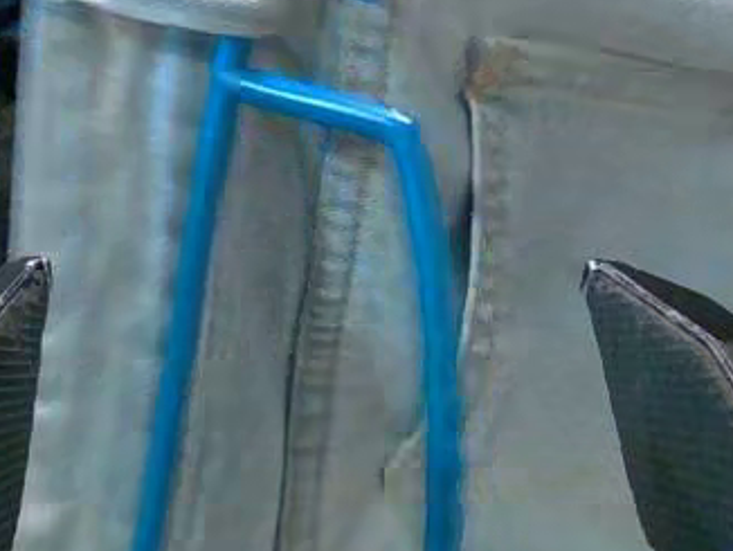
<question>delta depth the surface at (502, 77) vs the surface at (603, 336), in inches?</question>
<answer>Looks like 1.4 in.</answer>
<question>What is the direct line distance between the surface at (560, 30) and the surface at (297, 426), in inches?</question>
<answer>I'd say 3.1 in.</answer>
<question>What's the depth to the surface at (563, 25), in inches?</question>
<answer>About 5.9 in from the camera.</answer>
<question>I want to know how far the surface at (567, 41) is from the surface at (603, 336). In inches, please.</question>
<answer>Around 2.3 in, point to point.</answer>
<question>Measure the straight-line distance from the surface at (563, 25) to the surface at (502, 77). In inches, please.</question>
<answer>Around 0.5 in, point to point.</answer>
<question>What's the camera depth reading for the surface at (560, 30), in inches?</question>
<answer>It's 5.9 in away.</answer>
